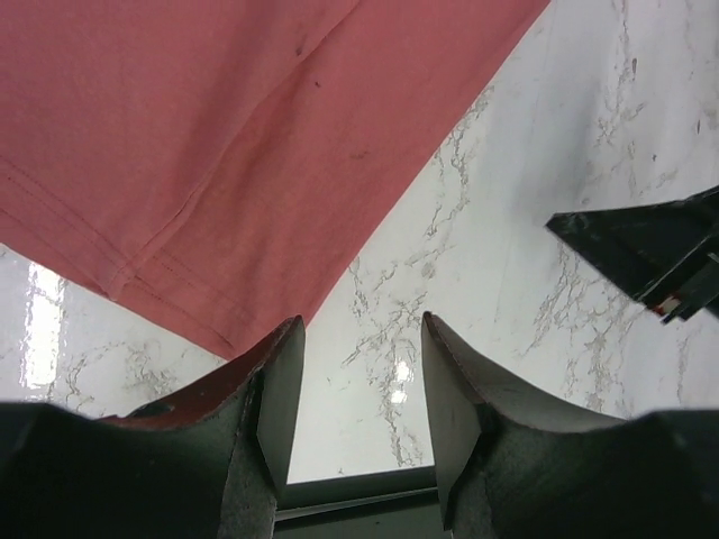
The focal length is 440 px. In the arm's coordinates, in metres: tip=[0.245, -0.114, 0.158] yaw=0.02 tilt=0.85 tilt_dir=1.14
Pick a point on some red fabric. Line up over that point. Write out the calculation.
Red fabric: pixel (206, 156)
Spot straight below the gripper: (257, 271)
Offset right in the image ≈ -0.030 m
Offset up in the image ≈ 0.070 m
Image right, in the arm's axes = (cos(yaw), sin(yaw)) = (cos(0.02), sin(0.02)) = (1.000, 0.020)
Image up, in the arm's axes = (-sin(yaw), cos(yaw)) = (-0.020, 1.000)
Move = offset right · image right + offset up · image up = -0.030 · (1.000, 0.020) + 0.070 · (-0.020, 1.000) = (-0.031, 0.069) m
Target = tip + move = (0.245, -0.114) + (-0.031, 0.069) = (0.214, -0.045) m
Length of the move = √((-0.031)² + 0.069²) = 0.076 m
Lined up to begin with (within 0.02 m)? 0.076 ≥ 0.02, so no
